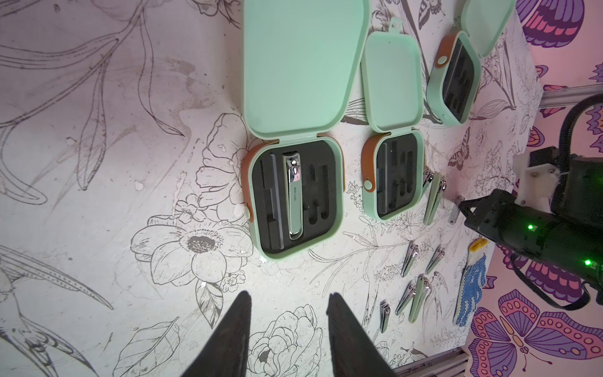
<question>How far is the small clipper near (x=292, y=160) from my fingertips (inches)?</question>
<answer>Approx. 5.0 in</answer>
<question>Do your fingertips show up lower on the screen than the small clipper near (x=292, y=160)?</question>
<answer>Yes</answer>
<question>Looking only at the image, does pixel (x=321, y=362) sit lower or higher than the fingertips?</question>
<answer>Lower</answer>
